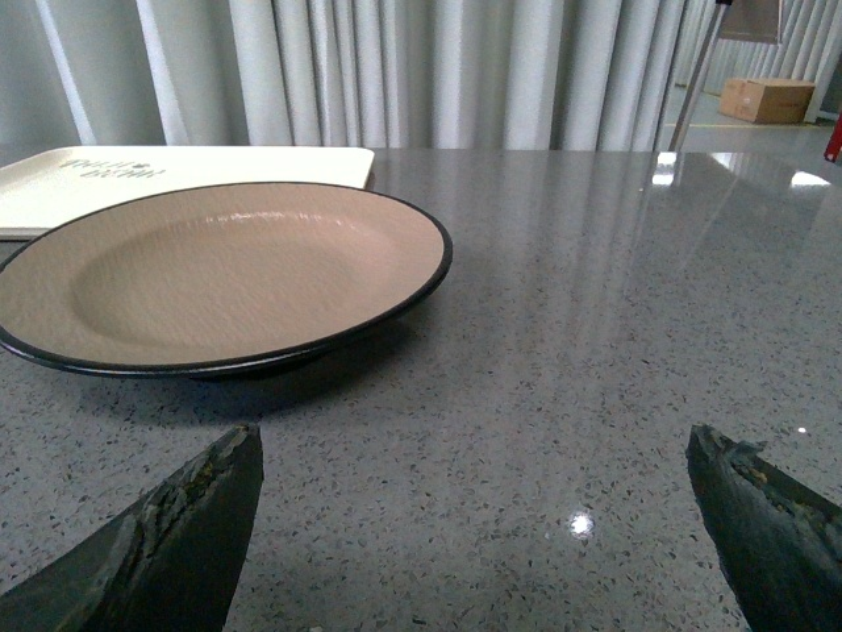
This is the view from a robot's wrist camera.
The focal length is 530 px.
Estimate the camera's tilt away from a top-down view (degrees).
60

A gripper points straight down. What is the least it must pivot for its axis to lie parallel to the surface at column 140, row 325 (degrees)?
71

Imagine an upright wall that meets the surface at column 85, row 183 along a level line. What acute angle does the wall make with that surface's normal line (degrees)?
3

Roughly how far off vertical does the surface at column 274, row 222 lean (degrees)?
58

